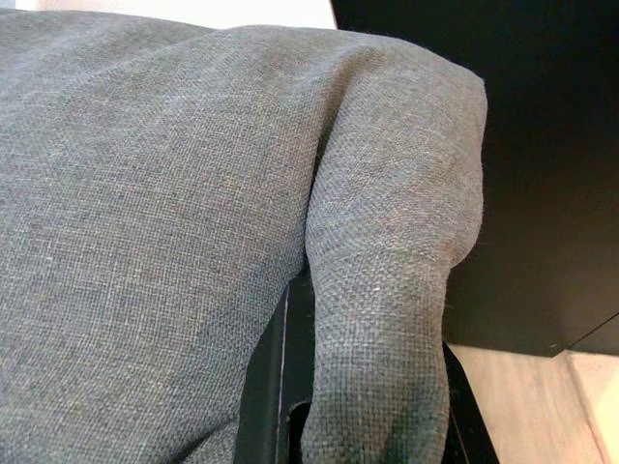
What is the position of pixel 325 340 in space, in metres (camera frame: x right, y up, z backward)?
(0.003, -0.019, -0.065)

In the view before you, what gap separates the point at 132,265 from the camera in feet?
0.28

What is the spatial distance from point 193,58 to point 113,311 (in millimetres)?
81

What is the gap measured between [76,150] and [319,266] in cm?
6.9

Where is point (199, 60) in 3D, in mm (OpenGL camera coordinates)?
(-34, 51, -120)

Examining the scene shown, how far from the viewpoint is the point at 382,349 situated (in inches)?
2.38

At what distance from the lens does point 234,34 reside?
12.9cm

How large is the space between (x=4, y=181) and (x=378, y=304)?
0.09 meters

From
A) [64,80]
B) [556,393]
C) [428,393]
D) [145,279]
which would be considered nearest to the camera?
[428,393]

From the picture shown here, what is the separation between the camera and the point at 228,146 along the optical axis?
3.93 inches

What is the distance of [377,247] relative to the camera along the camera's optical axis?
70 mm

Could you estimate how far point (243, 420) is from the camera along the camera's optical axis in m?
0.06

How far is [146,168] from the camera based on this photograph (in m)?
0.10

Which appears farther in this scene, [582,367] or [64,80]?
[582,367]

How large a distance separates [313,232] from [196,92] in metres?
0.06

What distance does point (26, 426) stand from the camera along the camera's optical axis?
0.233 ft

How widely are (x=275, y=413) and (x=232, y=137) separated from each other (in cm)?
6.8

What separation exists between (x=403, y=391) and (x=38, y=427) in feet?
0.22

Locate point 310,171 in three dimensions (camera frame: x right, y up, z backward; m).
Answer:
(0.000, 0.014, -0.102)

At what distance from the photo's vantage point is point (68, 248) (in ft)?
0.28

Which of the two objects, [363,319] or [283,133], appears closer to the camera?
[363,319]

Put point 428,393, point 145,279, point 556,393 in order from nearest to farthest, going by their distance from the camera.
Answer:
point 428,393 < point 145,279 < point 556,393

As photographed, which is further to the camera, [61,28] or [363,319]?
[61,28]
